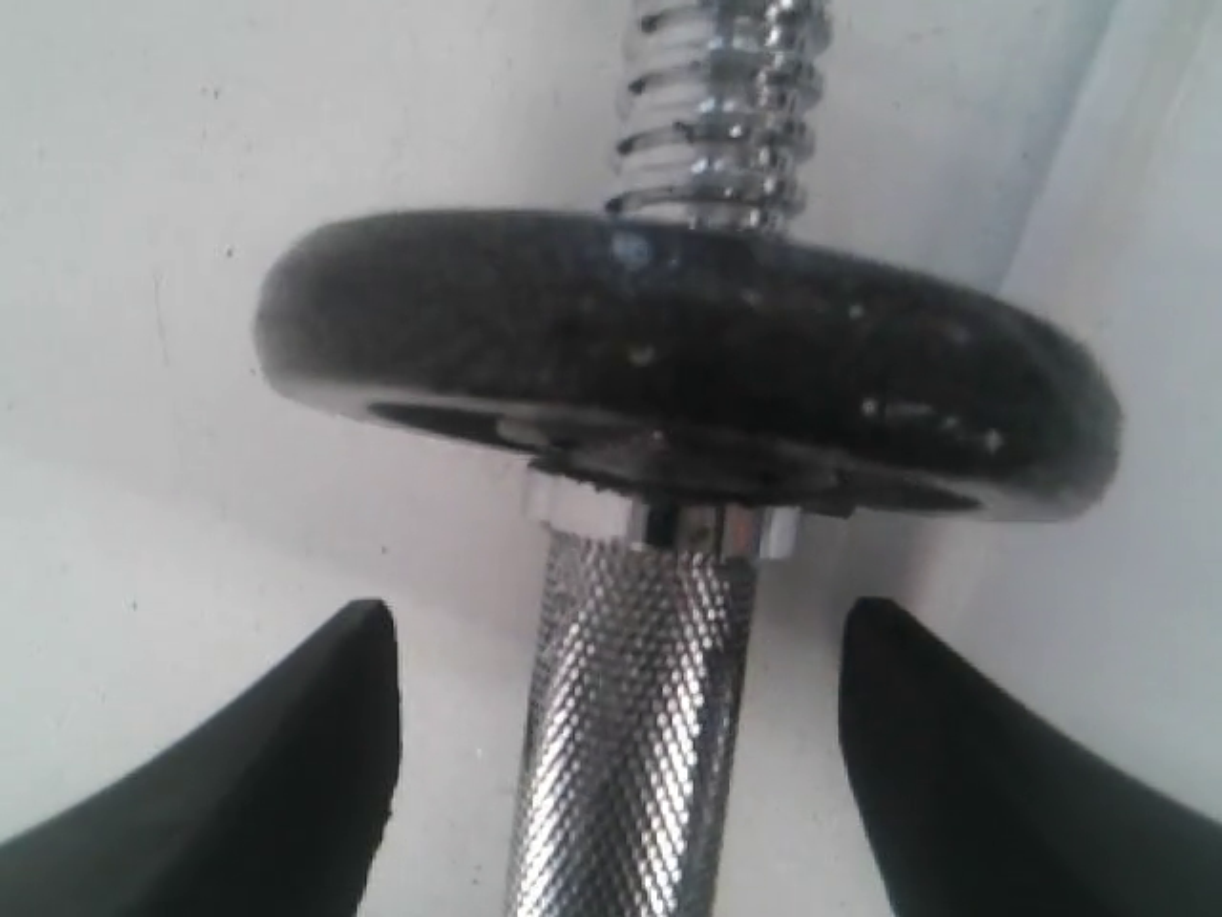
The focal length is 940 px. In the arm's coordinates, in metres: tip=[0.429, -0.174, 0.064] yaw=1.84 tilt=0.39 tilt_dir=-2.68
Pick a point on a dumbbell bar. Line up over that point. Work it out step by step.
Dumbbell bar: at (631, 767)
Going straight down, the gripper lands at: (620, 666)
Error right in the picture: about 0.003 m
Error up in the picture: about -0.006 m
Picture right, in the arm's axes = (cos(yaw), sin(yaw)) = (cos(1.84), sin(1.84)) = (-0.266, 0.964)
Picture up, in the arm's axes = (-sin(yaw), cos(yaw)) = (-0.964, -0.266)
Move = error right * picture right + error up * picture up = 0.003 * (-0.266, 0.964) + (-0.006) * (-0.964, -0.266) = (0.005, 0.004) m
New position = tip + move = (0.429, -0.174) + (0.005, 0.004) = (0.434, -0.170) m
Distance to move = sqrt(0.005^2 + 0.004^2) = 0.006 m
Lined up before moving (within 0.02 m)? 0.006 < 0.02, so yes
